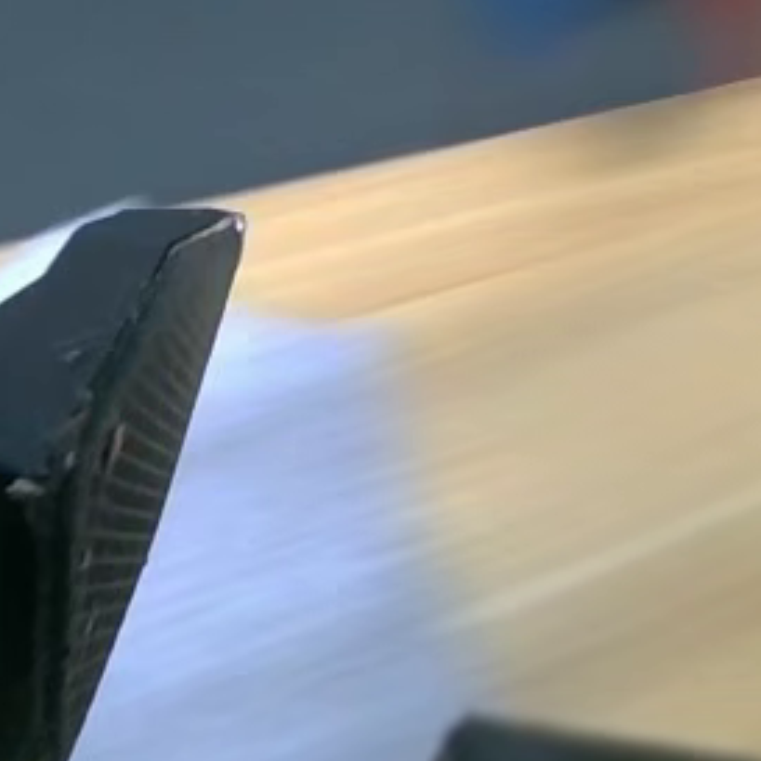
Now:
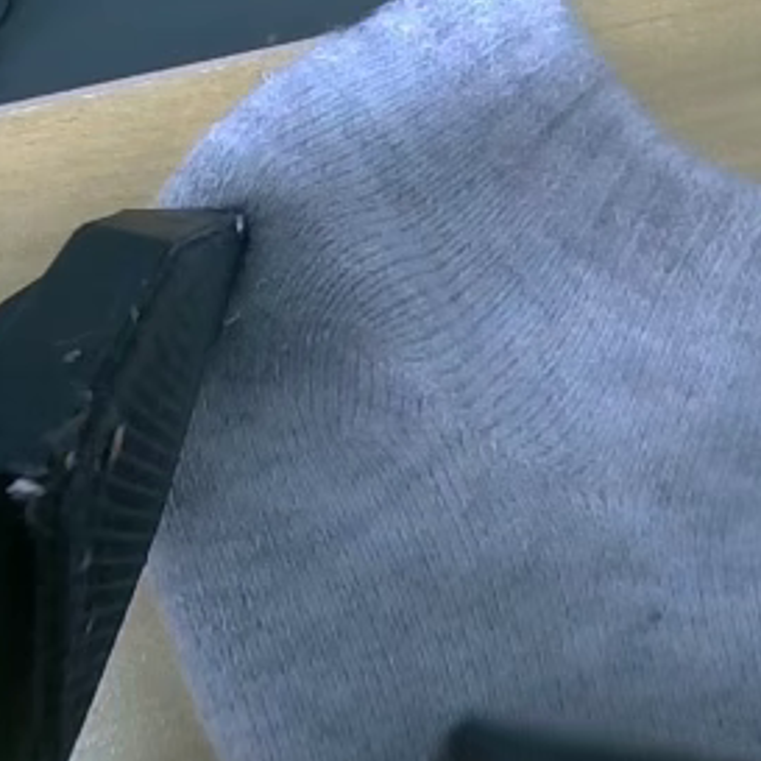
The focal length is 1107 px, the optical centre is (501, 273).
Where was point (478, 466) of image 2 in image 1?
hidden
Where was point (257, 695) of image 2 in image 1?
out of view
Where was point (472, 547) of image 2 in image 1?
hidden
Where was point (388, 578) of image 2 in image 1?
hidden
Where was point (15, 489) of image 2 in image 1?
on the gripper
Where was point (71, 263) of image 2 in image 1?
on the gripper
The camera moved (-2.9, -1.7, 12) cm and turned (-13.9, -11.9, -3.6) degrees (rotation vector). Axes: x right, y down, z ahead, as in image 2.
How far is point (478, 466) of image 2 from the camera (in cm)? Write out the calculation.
Match in image 1: hidden, so can't triangulate
Estimated depth ≈ 10.2 cm
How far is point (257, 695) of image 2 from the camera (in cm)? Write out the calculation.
Match in image 1: out of view, so can't triangulate
Estimated depth ≈ 9.7 cm
